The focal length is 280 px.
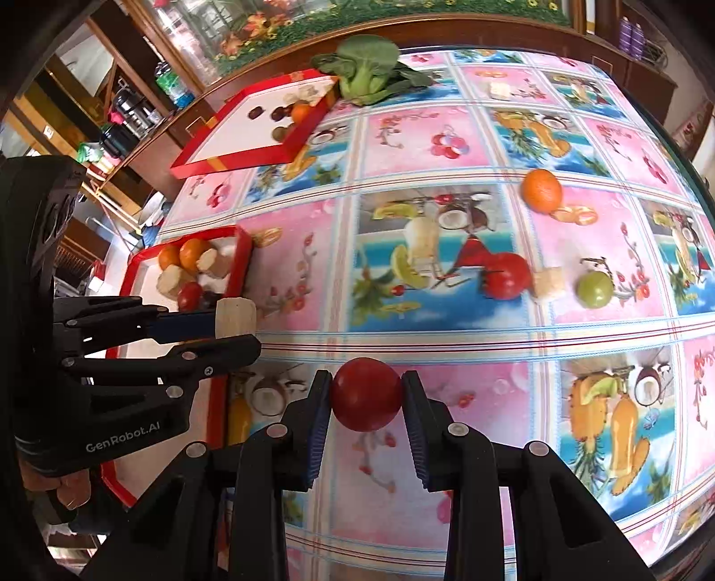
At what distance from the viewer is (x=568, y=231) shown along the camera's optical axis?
0.560 ft

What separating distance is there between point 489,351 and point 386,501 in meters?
0.12

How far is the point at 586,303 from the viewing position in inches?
5.58

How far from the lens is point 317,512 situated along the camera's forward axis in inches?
5.88

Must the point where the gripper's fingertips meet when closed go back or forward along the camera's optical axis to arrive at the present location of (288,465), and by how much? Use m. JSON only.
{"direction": "back", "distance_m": 0.061}

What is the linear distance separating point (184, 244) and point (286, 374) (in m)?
0.17

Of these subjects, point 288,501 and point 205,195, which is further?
point 205,195

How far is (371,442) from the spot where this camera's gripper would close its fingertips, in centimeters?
5.9

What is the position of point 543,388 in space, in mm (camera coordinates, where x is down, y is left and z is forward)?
(51, -113, 142)

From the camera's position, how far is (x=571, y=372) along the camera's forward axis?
13.9 cm

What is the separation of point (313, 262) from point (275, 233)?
2.38 inches

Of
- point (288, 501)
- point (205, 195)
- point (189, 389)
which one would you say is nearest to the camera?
point (189, 389)

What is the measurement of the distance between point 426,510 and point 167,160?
1.69 meters

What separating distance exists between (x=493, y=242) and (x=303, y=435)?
181 mm

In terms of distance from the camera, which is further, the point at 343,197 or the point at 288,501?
the point at 343,197

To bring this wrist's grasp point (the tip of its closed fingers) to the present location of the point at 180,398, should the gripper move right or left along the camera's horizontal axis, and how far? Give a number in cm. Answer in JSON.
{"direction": "left", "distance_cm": 6.9}

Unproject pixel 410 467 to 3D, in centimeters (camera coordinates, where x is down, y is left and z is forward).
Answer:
(9.9, -2.8, 14.9)

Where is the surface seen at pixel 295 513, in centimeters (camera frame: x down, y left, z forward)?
(14.7, 4.9, 15.2)

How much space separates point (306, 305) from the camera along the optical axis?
210mm

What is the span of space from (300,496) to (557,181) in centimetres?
30.2

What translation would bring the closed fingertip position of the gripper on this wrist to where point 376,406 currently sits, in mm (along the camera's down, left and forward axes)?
(4, -4, -22)

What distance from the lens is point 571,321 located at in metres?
0.15

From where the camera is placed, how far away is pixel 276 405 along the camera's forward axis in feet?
0.61

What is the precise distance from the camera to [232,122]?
1.277 ft

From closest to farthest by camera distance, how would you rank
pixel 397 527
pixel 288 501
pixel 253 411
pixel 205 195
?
pixel 397 527 → pixel 288 501 → pixel 253 411 → pixel 205 195

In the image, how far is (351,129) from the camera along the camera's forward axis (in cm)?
28.4

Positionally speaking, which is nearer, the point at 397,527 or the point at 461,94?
the point at 397,527
